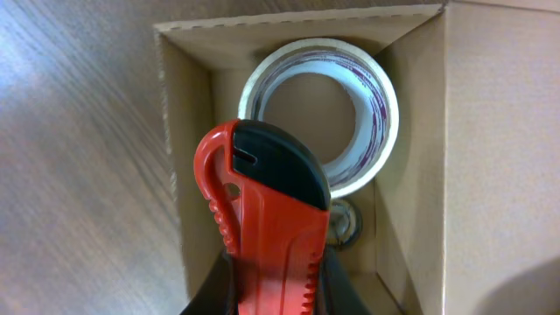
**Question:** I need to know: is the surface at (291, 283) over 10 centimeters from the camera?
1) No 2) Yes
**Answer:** 1) No

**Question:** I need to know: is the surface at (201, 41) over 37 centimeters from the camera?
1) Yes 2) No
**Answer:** 2) No

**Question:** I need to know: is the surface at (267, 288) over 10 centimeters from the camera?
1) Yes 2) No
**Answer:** 2) No

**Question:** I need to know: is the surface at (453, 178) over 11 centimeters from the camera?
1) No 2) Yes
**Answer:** 2) Yes

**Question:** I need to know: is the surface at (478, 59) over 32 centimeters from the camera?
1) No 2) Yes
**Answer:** 1) No

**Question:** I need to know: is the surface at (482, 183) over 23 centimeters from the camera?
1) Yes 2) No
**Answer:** 2) No

